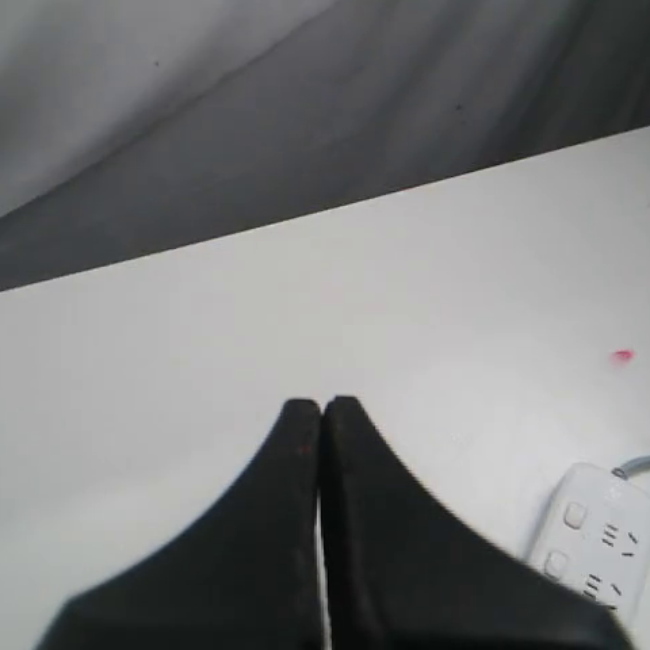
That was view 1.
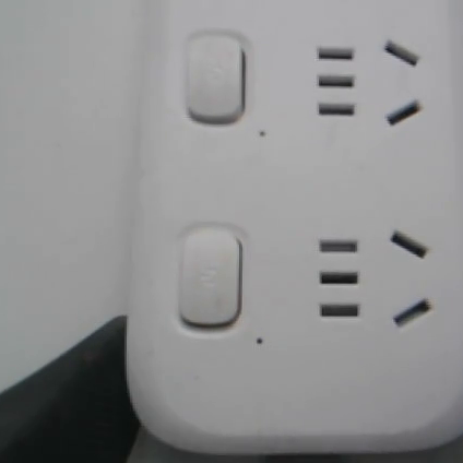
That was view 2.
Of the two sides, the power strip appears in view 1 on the right.
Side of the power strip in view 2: right.
